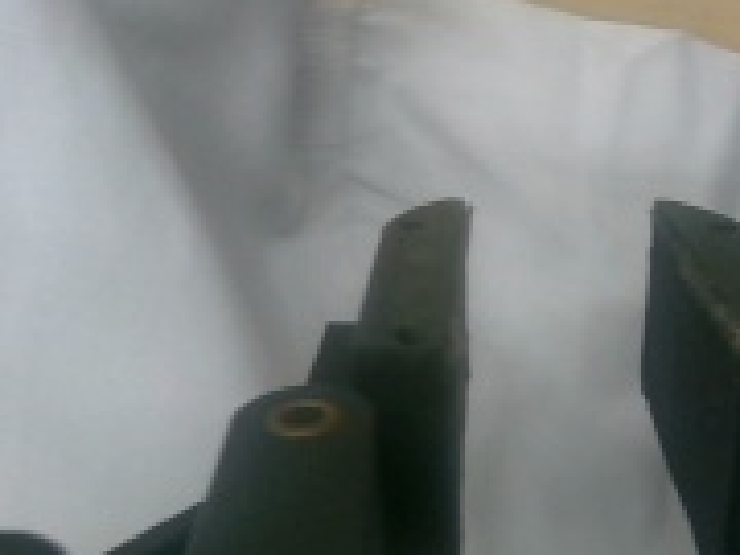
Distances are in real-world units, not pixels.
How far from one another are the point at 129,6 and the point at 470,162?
5.8 centimetres

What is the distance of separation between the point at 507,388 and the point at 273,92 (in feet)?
0.197

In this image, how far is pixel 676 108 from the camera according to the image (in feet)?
0.458

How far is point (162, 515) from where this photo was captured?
10.9 centimetres

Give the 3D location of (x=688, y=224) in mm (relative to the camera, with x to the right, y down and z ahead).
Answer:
(34, -6, 92)

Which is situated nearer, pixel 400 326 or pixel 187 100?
pixel 400 326

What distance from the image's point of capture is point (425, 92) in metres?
0.145

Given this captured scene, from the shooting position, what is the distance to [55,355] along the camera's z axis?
125 mm

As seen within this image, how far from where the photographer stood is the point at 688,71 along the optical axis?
14.1 cm

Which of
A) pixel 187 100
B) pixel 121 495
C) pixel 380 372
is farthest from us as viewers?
pixel 187 100

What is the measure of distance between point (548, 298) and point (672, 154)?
3.2 centimetres

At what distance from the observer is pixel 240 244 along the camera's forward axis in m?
0.127

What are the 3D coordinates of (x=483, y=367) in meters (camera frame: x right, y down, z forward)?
(0.017, 0.013, 0.133)

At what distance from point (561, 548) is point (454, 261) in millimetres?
58

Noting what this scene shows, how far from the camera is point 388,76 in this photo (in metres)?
0.147

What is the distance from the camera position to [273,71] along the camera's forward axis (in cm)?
14.6

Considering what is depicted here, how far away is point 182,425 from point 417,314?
0.143ft

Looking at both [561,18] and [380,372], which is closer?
[380,372]

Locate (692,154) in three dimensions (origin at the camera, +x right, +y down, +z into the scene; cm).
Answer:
(5.2, -2.0, 13.7)

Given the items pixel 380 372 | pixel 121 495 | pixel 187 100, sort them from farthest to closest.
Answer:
pixel 187 100, pixel 121 495, pixel 380 372

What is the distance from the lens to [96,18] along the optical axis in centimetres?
13.7

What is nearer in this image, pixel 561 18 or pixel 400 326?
pixel 400 326

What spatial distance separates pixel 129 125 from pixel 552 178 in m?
0.063
